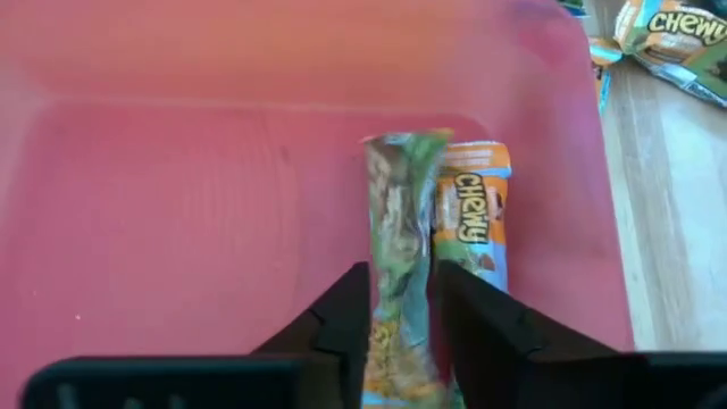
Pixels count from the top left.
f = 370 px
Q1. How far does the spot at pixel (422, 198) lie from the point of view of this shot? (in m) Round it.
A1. About 0.15 metres.

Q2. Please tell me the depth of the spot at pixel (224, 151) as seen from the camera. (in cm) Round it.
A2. Maybe 19 centimetres.

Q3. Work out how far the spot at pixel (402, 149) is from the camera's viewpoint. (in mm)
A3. It's roughly 147 millimetres from the lens.

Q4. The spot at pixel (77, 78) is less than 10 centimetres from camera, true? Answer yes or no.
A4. No

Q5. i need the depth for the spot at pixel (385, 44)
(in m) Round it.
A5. The spot at pixel (385, 44) sits about 0.16 metres away.

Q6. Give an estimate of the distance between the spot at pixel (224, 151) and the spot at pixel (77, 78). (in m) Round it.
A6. approx 0.07 metres

